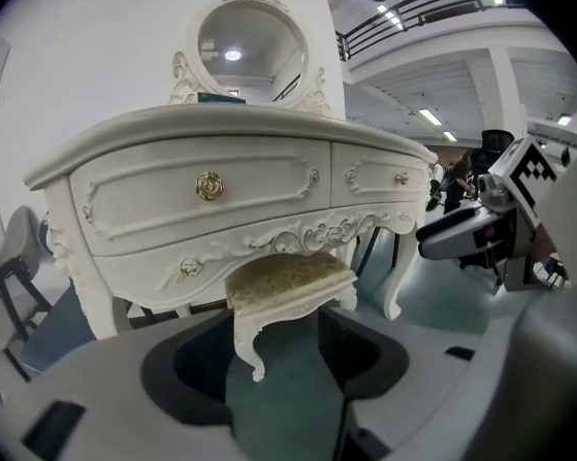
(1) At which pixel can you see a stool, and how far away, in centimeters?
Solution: <292, 276>, 39.0 cm
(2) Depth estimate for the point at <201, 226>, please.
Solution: 17.5 cm.
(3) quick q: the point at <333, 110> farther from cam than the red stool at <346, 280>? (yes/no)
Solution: Not visible.
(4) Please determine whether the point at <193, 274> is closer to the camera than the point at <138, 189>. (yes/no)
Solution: No.
